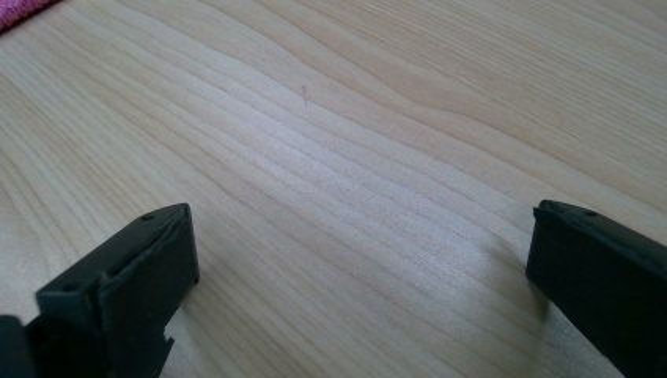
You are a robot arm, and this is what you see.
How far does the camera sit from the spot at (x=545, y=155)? 11.8 cm
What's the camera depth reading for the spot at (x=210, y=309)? 9.6 cm
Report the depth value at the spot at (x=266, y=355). 9.2 cm
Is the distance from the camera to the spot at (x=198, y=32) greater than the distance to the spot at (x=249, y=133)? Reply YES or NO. YES
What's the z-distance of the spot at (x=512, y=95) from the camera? 12.9 cm
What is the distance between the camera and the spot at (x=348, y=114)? 12.5 cm
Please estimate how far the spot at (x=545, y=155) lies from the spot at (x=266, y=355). 11.1 cm
